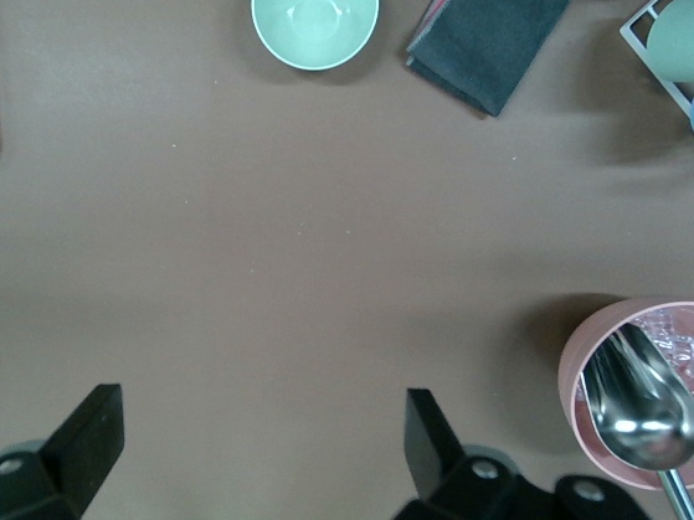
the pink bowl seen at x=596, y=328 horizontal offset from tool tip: Right: 0.31 meters
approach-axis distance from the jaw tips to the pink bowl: 0.30 meters
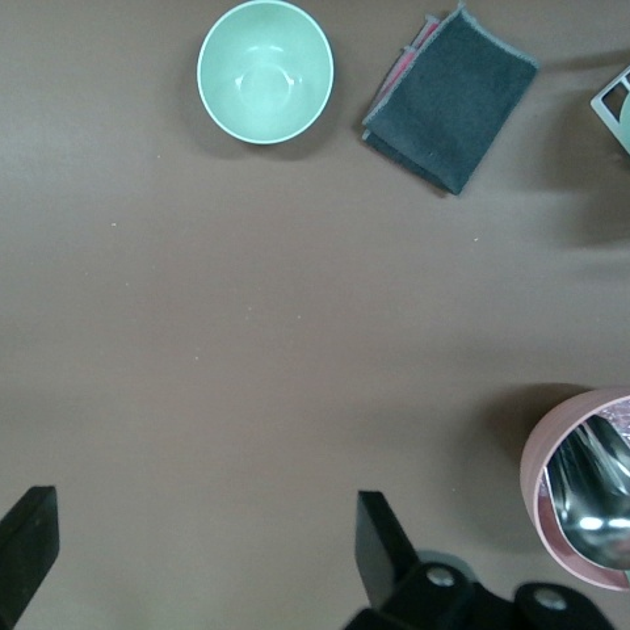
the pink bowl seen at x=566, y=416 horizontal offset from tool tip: Right: 0.31 meters
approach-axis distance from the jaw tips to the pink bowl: 0.30 meters
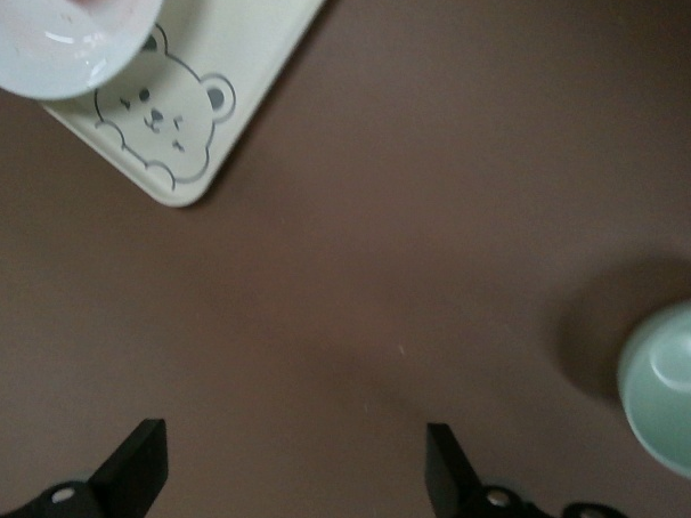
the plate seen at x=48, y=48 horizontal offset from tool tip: Left: 0.22 meters
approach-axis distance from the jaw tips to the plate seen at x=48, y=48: 0.22 meters
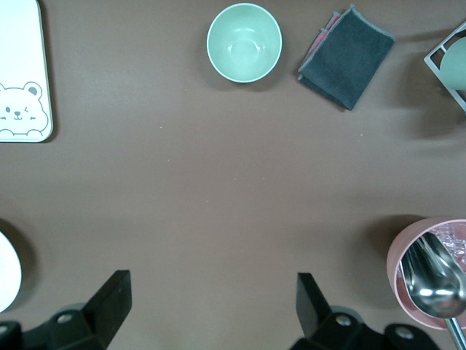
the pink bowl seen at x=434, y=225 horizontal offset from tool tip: Right: 0.33 meters
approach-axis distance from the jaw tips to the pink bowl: 0.27 meters
